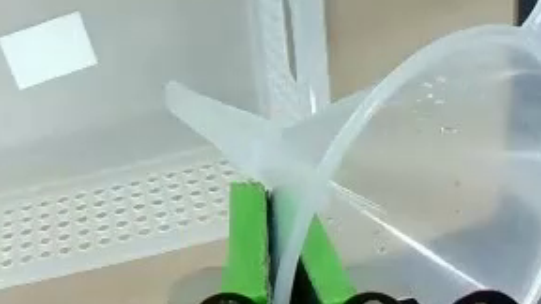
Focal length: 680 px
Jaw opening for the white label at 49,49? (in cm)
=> 3.3
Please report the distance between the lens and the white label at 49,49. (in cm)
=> 39.0
